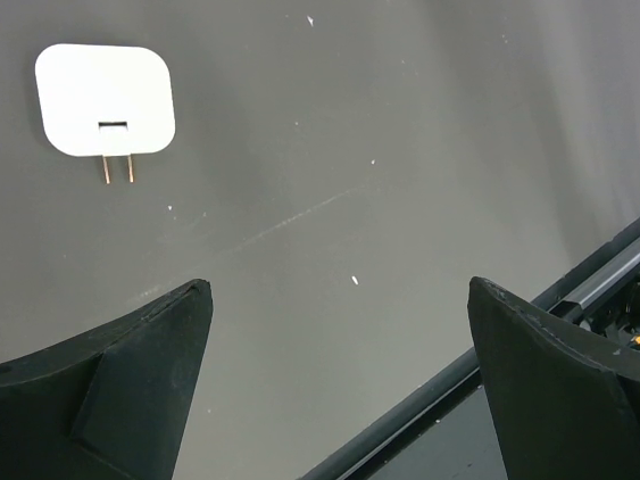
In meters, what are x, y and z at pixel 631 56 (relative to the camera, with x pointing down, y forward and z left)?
(-0.193, 0.448, -0.328)

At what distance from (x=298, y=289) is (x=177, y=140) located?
0.129 metres

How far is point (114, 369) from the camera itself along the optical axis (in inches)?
3.54

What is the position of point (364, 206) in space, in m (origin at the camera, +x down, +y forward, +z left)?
(-0.025, 0.334, -0.034)

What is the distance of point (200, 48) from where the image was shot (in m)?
0.271

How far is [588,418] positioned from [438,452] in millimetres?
361

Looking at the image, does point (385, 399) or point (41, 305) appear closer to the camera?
point (41, 305)

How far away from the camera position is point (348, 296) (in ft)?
1.108

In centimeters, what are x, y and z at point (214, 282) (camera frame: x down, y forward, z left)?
(2.8, 29.3, 6.9)

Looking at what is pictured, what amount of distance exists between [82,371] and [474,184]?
353 millimetres

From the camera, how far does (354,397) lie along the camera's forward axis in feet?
1.154

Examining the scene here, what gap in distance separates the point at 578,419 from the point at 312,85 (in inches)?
10.64

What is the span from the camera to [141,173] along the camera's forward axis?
0.872ft

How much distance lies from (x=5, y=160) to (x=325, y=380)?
0.248m

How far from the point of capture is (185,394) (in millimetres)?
129

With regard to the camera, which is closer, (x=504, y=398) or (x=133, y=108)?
(x=504, y=398)

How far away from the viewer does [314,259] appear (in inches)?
12.67

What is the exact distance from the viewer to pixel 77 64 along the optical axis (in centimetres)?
23.1

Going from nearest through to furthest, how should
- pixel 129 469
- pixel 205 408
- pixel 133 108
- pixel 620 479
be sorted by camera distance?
pixel 620 479 < pixel 129 469 < pixel 133 108 < pixel 205 408

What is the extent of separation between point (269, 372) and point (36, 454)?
0.842 ft

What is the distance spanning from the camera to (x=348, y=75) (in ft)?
1.032

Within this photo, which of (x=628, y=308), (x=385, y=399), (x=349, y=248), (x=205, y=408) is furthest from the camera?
(x=628, y=308)
